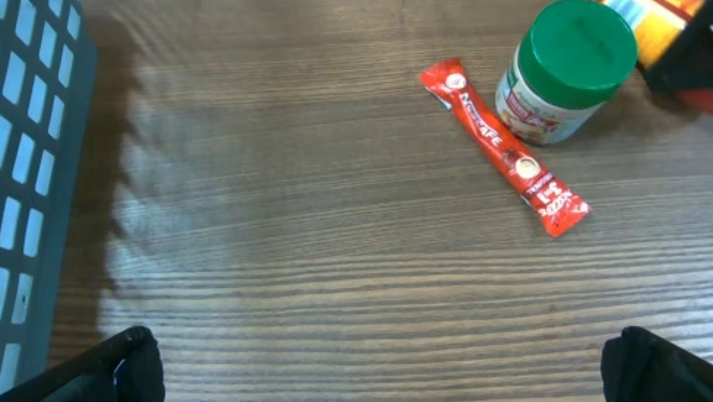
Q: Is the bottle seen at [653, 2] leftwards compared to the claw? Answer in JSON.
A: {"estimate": false}
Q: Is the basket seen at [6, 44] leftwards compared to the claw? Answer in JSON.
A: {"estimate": true}
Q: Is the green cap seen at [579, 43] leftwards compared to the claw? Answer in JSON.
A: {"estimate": false}
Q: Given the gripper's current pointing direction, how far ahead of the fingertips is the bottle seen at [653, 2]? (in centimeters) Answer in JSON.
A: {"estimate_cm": 28.8}
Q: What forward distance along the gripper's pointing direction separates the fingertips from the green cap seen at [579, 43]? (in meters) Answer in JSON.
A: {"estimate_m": 0.221}
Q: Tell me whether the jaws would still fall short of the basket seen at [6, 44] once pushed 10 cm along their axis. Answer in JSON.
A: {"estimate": true}
